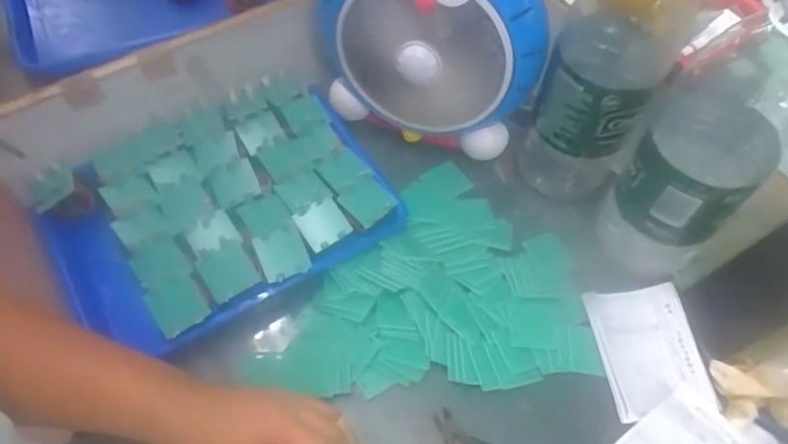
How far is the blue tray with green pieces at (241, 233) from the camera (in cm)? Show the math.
Opposite edges: (60, 284), (365, 153)
Actual size ≈ 34.3 cm
Apparent size = √((365 - 60)² + (284 - 153)²) = 332 px
Focal length ≈ 560 px
Depth = focal length · actual size / apparent size = 560 · 34.3 / 332 = 57.9 cm
